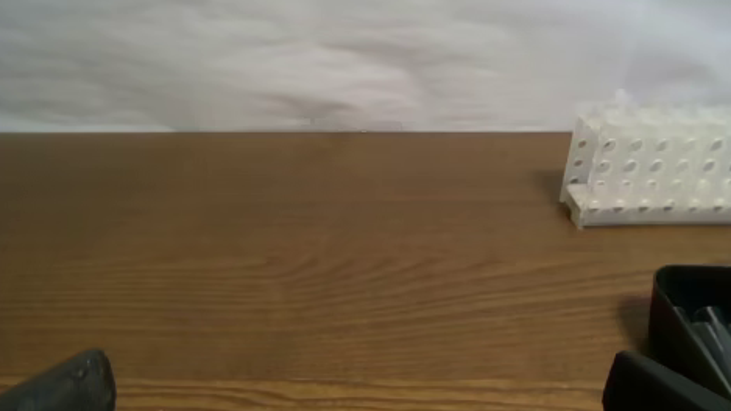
Q1. Of the two, pixel (362, 204) and pixel (580, 13), which is closest to the camera?
A1. pixel (362, 204)

Q2. Could you check if pixel (613, 243) is closer to the camera than 60 cm?
A2. yes

Q3. If I'm looking through this camera, how far away is pixel (58, 108)?
A3. 64 cm

Q4. What's the range from the camera to pixel (16, 234)?
A4. 45 cm

Q5. What distance separates pixel (307, 153) from the camera?
A5. 59 cm

Q6. How far away from the viewer does pixel (80, 28) sit?
A6. 59 cm

